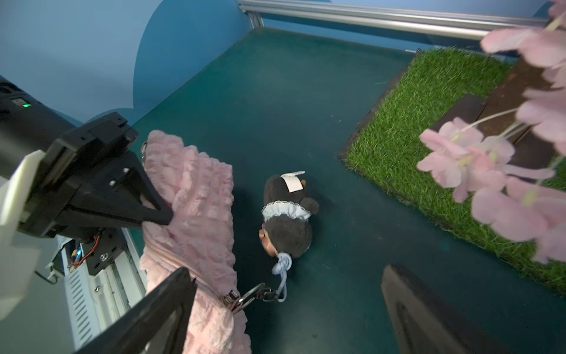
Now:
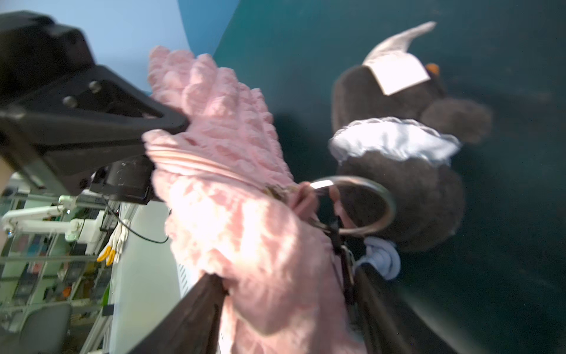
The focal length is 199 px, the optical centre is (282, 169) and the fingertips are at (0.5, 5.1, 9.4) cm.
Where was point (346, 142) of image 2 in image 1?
[272, 209]
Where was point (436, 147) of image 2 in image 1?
[304, 214]
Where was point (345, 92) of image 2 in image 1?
[273, 186]
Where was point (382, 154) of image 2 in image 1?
[287, 215]
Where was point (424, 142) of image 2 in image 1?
[301, 212]
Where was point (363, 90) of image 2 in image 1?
[281, 187]
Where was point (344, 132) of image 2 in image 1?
[272, 204]
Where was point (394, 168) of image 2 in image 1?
[291, 221]
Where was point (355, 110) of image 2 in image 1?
[277, 195]
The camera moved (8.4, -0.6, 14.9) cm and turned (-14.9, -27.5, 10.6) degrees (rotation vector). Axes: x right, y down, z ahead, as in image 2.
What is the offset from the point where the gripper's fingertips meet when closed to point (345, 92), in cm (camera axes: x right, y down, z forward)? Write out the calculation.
Match in image 1: (273, 186)
Lens distortion: small, but non-square pixels can throw off triangulation
Depth ~ 12.0 cm
Right of the camera ~ 3.8 cm
Down from the camera ~ -4.3 cm
From the fingertips = (right, down, depth) - fingertips = (3.8, -4.3, 12.0) - (0.5, 5.1, 9.4) = (3.3, -9.4, 2.6) cm
Would closing now pinch that exact spot? no
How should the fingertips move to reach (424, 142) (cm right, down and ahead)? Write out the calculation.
Match in image 1: (301, 212)
Lens distortion: small, but non-square pixels can throw off triangulation
Depth ~ 9.7 cm
Right of the camera = (x - centre x) * depth / focal length = (424 - 282) * 9.7 / 199 = 6.9 cm
Down from the camera = (y - centre y) * depth / focal length = (142 - 169) * 9.7 / 199 = -1.3 cm
From the fingertips = (right, down, depth) - fingertips = (6.9, -1.3, 9.7) - (0.5, 5.1, 9.4) = (6.4, -6.4, 0.3) cm
Would closing now pinch that exact spot? no
